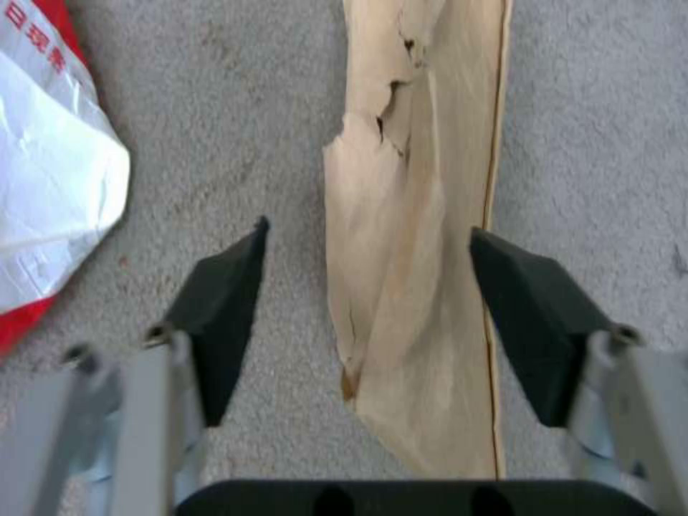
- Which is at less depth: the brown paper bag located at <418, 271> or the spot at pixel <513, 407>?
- The brown paper bag located at <418, 271> is closer.
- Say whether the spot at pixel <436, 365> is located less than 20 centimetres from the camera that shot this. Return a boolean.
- true
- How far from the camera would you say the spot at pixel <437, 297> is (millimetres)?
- 115 millimetres, roughly.
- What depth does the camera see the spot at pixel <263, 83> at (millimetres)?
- 166 millimetres.
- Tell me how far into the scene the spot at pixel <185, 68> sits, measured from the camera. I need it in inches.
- About 6.4 inches.
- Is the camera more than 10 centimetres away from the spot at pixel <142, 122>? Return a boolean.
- true
